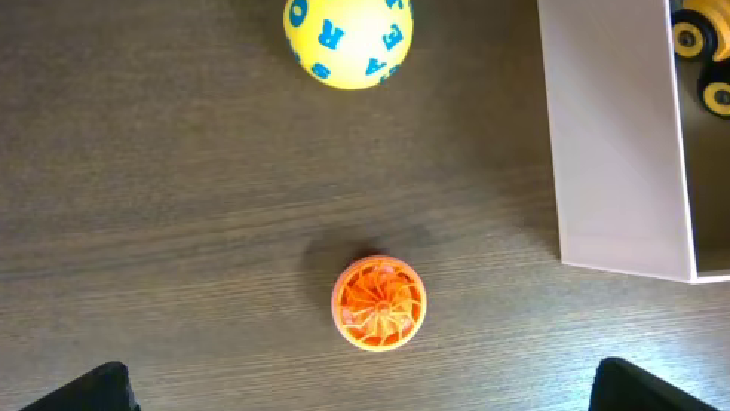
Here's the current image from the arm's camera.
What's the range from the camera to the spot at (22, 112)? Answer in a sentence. The spot at (22, 112) lies at roughly 10.5 inches from the camera.
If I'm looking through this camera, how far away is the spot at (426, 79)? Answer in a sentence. In camera coordinates, the spot at (426, 79) has a depth of 11.5 inches.
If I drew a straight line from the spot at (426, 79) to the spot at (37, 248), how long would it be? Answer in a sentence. The estimated distance from the spot at (37, 248) to the spot at (426, 79) is 9.5 inches.
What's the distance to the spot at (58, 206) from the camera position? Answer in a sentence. The depth of the spot at (58, 206) is 10.5 inches.
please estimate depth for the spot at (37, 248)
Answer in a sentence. From the look of it, the spot at (37, 248) is 10.5 inches from the camera.
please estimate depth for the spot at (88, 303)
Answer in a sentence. The camera depth at the spot at (88, 303) is 10.5 inches.
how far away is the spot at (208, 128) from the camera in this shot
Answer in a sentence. From where the picture was taken, the spot at (208, 128) is about 11.0 inches away.
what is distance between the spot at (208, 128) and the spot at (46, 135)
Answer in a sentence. Between the spot at (208, 128) and the spot at (46, 135), the distance is 3.5 inches.
